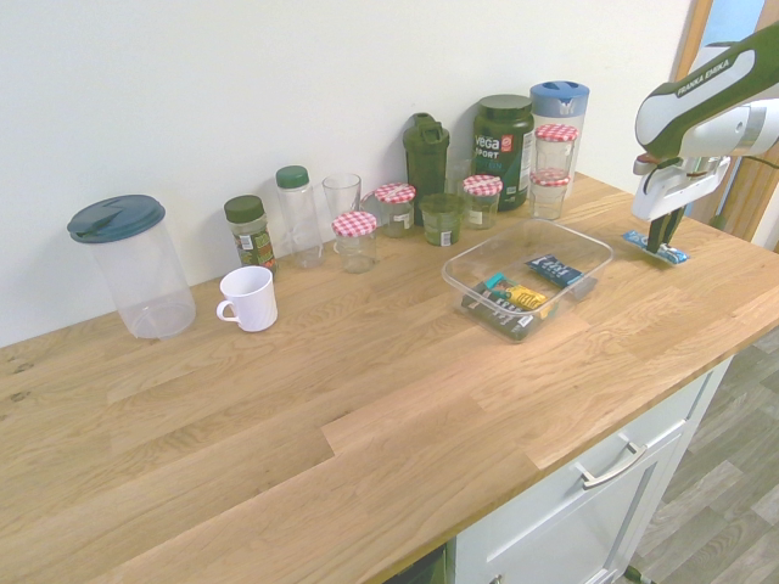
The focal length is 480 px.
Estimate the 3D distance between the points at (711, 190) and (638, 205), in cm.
17.3
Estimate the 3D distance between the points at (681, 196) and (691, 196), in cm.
3.6
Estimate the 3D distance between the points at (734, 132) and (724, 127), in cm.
1.5
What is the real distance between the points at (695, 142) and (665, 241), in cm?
28.5
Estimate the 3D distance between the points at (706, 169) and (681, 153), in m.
0.136
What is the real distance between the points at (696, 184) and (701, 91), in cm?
28.8
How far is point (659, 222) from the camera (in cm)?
83.4
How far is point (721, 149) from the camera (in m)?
0.633
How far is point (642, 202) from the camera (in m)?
0.765
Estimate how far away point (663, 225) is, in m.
0.829
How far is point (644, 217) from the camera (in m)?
0.770
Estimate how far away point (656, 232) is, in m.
0.850
